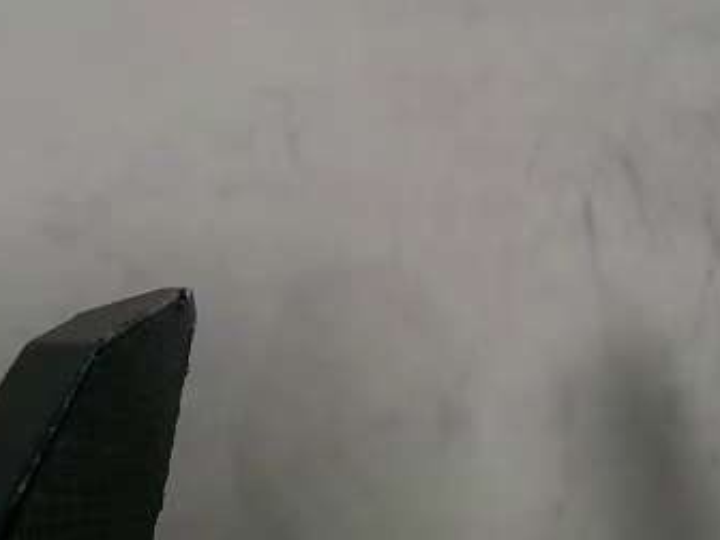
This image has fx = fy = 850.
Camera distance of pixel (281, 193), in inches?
roughly 5.1 in

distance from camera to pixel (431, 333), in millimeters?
roughly 118 mm

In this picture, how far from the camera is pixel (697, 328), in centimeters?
roughly 12.1 cm

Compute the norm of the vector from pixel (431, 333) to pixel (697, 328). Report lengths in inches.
roughly 1.5 in

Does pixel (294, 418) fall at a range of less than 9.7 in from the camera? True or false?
true

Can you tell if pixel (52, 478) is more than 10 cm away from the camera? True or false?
false

